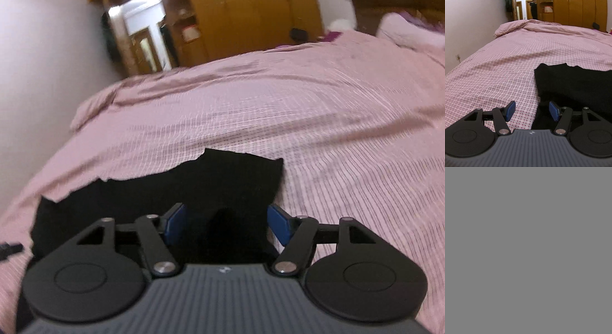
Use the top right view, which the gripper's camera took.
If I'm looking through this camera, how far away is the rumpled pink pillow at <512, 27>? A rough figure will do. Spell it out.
Eighty-seven centimetres.
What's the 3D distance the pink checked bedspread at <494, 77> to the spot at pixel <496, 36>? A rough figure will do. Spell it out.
Eighty centimetres.
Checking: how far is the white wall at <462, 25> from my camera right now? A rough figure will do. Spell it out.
One hundred sixteen centimetres.
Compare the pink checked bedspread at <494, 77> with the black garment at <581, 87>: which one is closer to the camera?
The black garment.
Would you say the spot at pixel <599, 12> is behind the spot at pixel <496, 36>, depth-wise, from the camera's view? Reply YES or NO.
YES.
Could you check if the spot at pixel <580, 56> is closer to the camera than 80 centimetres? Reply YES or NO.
YES.
